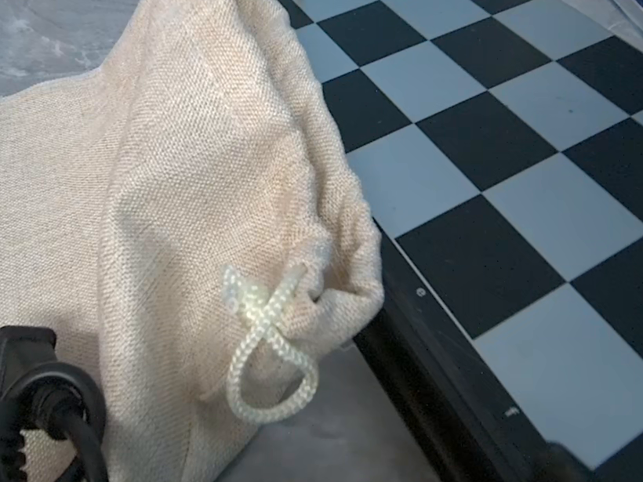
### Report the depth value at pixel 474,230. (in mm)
172 millimetres

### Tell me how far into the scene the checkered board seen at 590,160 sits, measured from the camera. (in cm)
19.2 centimetres

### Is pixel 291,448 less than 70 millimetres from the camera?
no

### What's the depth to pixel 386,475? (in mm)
168 millimetres

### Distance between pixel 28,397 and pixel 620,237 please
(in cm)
17.8 centimetres

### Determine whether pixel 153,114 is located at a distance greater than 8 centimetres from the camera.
yes

